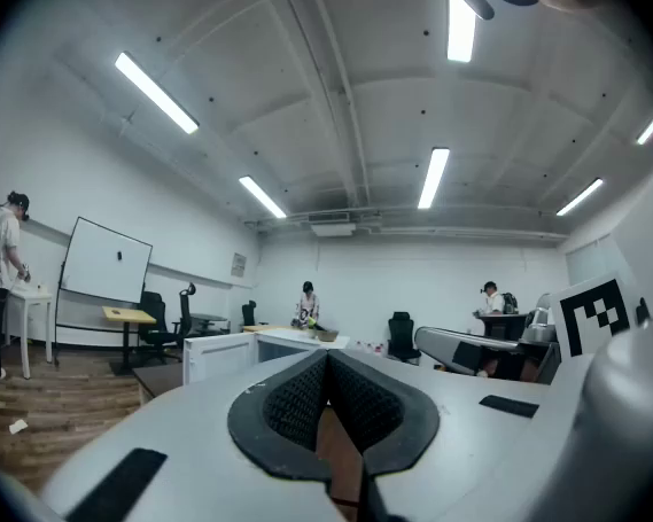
Can you tell how much farther the camera is from pixel <265, 277> than from pixel <379, 314>? -> ~3.4 ft
Can you tell how much farther the camera is from pixel <285, 266> than from pixel <175, 313>? -> ~6.6 ft
Can you tell how much farther the camera is from pixel <288, 269> than from pixel <309, 150>? -> ~6.3 ft
